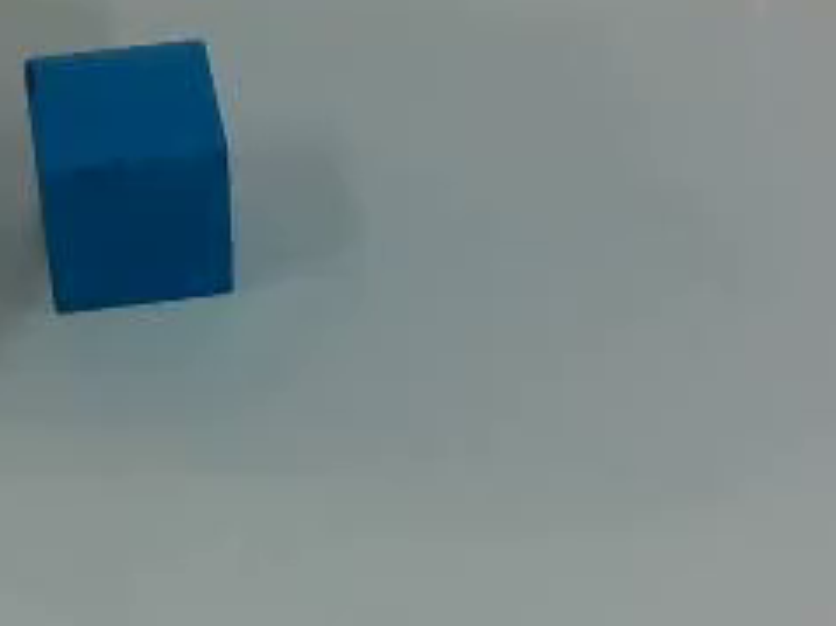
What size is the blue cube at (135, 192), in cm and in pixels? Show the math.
True span ≈ 6.7 cm
Edge pixels: (118, 51), (149, 301)
Span in pixels = √((149 − 118)² + (301 − 51)²) = 252 px
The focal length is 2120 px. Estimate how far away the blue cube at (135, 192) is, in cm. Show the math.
Distance = focal length × true span / span in pixels = 2120 × 6.7 / 252 = 56.4 cm
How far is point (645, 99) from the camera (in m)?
0.63
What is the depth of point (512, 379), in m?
0.56
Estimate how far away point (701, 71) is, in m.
0.64
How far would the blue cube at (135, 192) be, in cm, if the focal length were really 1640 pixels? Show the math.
Distance = focal length × true span / span in pixels = 1640 × 6.7 / 252 = 43.6 cm
